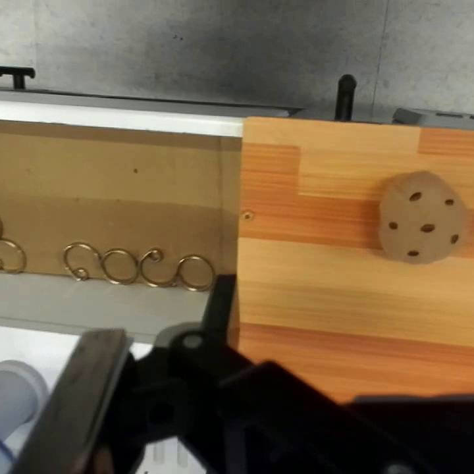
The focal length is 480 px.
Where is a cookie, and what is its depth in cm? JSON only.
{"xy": [422, 218], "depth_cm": 28.5}
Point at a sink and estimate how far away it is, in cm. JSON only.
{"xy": [62, 164], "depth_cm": 41.3}
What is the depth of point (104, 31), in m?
0.87
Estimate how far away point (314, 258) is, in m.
0.31
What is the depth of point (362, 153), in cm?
29.2
